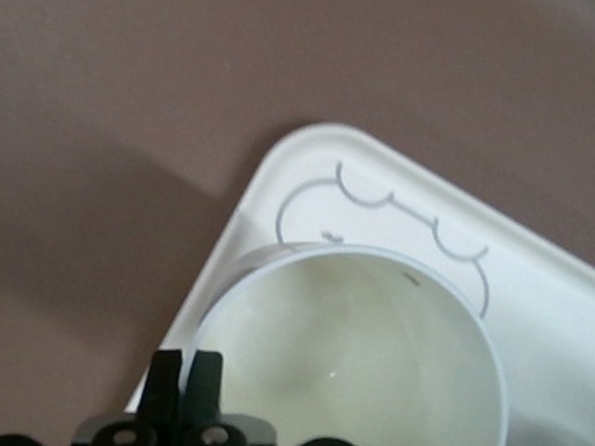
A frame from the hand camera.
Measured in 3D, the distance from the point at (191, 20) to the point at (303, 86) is 5.5cm.
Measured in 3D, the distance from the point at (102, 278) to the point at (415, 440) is 13.9cm.
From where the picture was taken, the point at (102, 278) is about 26.0cm away.
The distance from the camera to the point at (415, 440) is 18.9cm.
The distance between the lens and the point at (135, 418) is 12.8cm.
